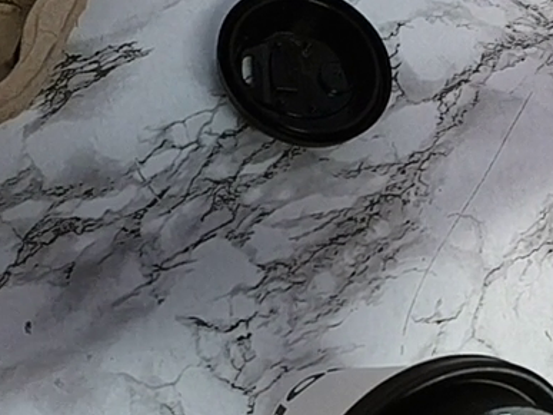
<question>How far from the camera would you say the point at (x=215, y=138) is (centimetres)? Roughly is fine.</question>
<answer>The camera is 23 cm from the point at (x=215, y=138).</answer>
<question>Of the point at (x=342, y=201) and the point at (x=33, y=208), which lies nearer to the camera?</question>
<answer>Should be the point at (x=33, y=208).</answer>
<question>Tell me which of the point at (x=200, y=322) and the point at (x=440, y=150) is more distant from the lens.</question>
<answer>the point at (x=440, y=150)</answer>
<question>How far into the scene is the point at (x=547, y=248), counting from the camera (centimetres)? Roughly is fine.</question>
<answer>About 26 cm.</answer>
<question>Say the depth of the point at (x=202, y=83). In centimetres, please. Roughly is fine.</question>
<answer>Approximately 24 cm.</answer>
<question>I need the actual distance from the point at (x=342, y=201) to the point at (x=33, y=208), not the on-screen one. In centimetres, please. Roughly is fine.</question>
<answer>15 cm</answer>
